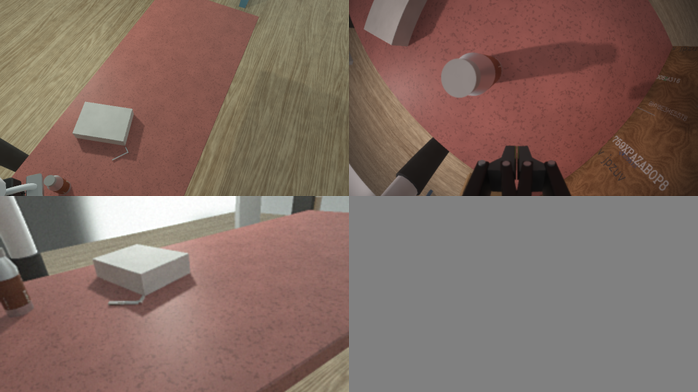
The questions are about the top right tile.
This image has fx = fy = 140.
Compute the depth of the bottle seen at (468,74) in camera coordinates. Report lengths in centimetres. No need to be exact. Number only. 10
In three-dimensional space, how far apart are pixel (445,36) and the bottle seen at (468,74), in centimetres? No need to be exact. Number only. 15
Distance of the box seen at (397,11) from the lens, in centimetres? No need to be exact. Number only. 14
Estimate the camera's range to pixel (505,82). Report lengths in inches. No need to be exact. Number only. 9
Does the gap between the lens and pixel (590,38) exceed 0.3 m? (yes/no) no
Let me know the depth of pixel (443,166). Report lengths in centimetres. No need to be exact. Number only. 120
